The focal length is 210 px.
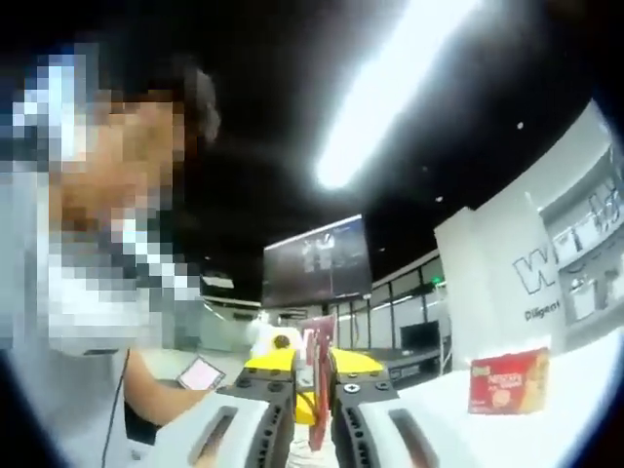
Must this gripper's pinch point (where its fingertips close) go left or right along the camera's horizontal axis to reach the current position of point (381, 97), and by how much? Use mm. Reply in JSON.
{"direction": "right", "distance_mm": 515}

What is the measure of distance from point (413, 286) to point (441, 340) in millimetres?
1975

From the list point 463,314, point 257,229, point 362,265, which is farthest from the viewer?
point 257,229

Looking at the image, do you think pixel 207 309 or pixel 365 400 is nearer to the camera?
pixel 365 400

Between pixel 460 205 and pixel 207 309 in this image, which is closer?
pixel 460 205

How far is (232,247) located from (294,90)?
8.759 ft

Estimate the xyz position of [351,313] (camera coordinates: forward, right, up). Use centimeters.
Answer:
(519.3, 100.8, -162.0)

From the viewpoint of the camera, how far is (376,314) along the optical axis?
473.3 centimetres

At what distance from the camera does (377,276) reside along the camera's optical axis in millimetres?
4407

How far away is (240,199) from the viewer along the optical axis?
2.401 metres

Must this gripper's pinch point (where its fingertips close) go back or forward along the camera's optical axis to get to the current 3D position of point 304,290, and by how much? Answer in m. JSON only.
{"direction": "forward", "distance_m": 0.783}

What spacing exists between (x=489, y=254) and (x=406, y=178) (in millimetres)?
1444

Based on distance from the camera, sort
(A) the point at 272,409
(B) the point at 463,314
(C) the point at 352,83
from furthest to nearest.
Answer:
(B) the point at 463,314 → (C) the point at 352,83 → (A) the point at 272,409

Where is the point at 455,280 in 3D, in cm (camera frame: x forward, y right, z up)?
(227.0, 190.9, -38.2)

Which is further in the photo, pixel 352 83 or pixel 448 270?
pixel 448 270

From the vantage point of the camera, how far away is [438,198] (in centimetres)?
222.6

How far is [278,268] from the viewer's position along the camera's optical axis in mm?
1051

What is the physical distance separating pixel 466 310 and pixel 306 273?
7.623ft

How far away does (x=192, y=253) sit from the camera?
3499 mm

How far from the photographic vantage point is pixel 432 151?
165.4 cm

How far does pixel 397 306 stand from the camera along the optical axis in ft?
13.732

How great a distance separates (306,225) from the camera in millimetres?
2851

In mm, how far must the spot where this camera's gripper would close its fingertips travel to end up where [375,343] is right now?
5088

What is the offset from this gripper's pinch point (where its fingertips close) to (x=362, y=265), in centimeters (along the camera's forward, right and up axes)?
(64.7, 17.7, 0.2)

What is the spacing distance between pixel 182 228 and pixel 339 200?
8.130 feet

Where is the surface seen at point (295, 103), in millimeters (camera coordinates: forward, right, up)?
(1387, -142, 1226)

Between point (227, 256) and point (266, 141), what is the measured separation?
245.9cm
